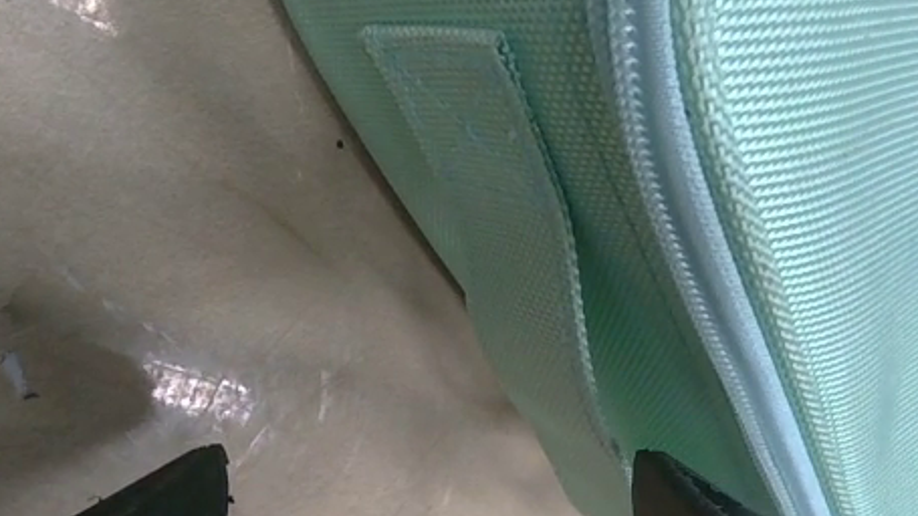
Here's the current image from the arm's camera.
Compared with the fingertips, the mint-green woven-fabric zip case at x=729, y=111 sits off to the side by 1.5 inches to the right.
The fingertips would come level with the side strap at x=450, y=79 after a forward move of 0.8 inches.
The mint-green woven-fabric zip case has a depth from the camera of 3.5 inches.
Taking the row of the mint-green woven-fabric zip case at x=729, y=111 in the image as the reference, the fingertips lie below it.
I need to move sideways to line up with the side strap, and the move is 0.2 inches to the right.
